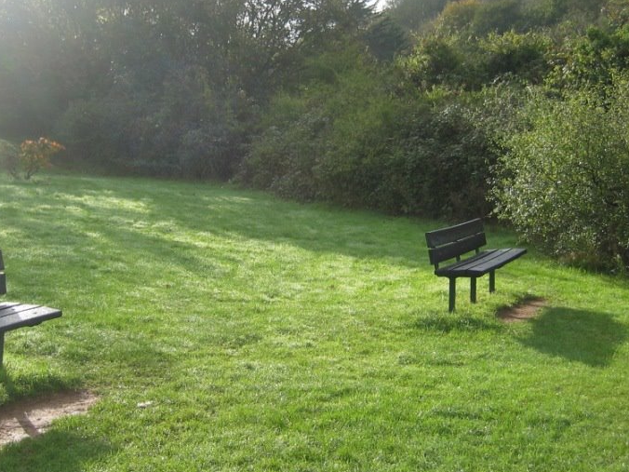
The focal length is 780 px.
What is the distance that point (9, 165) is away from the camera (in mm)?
23052

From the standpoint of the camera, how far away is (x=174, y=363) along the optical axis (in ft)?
22.8

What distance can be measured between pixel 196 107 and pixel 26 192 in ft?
39.1

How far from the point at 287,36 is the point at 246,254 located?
84.5 feet

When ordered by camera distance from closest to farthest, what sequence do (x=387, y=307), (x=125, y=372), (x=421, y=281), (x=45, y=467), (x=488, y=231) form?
(x=45, y=467)
(x=125, y=372)
(x=387, y=307)
(x=421, y=281)
(x=488, y=231)

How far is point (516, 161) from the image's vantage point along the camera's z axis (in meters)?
14.0

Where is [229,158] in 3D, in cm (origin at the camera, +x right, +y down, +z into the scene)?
(-315, -286, 2876)

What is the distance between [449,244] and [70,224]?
25.4 feet

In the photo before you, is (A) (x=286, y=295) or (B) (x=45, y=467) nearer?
(B) (x=45, y=467)

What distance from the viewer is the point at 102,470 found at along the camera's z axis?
15.1 feet

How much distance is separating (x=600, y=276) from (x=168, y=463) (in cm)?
888

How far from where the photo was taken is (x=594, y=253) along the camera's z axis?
12.4 m

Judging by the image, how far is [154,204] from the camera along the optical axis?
762 inches

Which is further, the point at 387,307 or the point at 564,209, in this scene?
the point at 564,209

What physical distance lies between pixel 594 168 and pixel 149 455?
9.55 m

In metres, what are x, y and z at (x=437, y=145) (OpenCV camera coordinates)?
(3.00, -2.20, 19.13)

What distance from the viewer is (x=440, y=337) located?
8184 millimetres

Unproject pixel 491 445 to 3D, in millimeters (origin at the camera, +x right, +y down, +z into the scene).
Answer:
(1188, 1405, 5282)

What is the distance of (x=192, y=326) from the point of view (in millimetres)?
8209

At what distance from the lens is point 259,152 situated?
25.4m

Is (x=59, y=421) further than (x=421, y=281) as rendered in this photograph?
No

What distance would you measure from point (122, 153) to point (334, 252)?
62.8 feet

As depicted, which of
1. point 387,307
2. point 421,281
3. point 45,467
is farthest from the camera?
point 421,281
